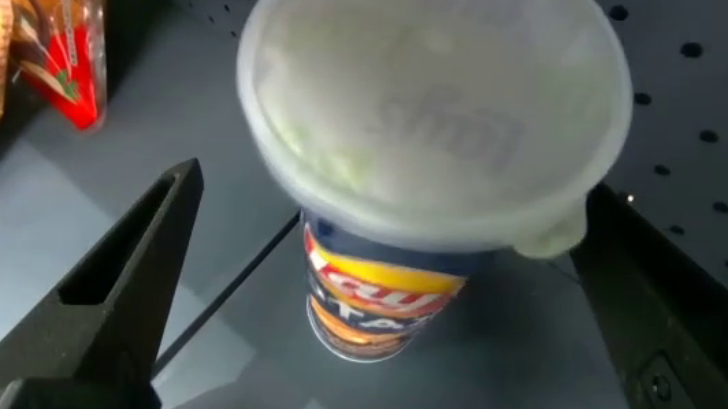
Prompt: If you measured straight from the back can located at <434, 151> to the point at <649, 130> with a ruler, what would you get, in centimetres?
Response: 16.4

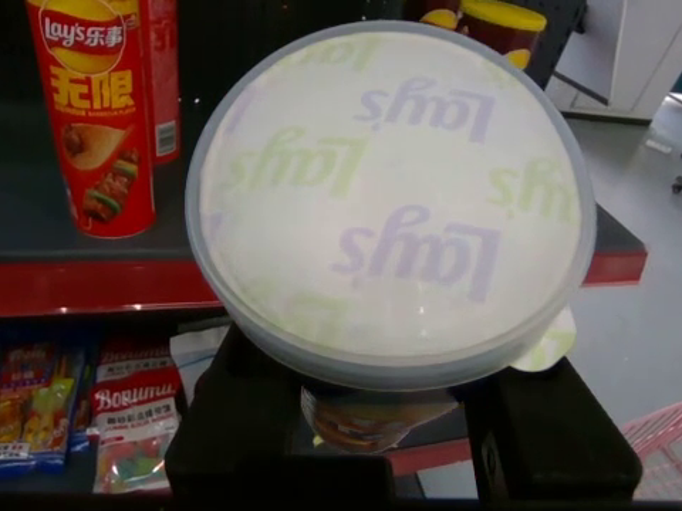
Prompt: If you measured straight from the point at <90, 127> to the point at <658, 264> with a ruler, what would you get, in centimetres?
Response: 268.8

